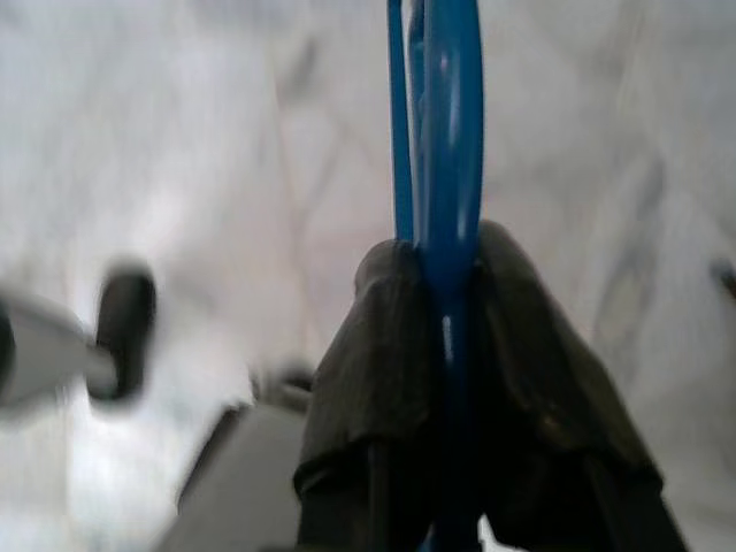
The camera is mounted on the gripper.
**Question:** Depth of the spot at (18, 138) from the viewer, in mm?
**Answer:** It's about 612 millimeters away.

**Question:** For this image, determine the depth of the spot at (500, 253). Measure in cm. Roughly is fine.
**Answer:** 7 centimeters.

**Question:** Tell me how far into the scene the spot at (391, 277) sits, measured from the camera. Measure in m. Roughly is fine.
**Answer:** It's roughly 0.07 meters from the lens.

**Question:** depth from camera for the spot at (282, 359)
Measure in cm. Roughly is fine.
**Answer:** Depth: 63 centimeters.

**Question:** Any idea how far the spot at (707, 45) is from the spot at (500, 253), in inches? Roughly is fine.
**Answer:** It comes to 38 inches.

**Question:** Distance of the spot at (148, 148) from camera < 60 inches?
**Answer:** yep

